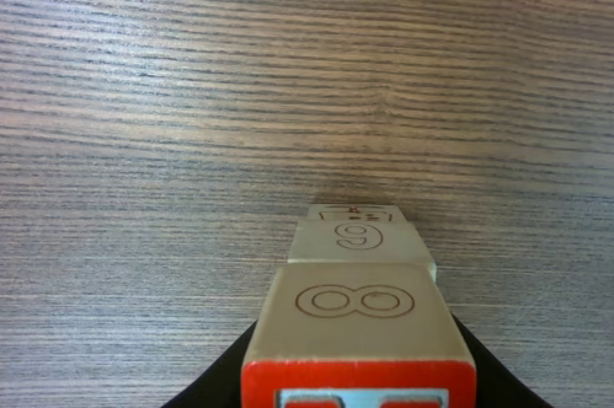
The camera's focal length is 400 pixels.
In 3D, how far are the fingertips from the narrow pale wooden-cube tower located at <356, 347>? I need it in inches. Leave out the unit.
1.3
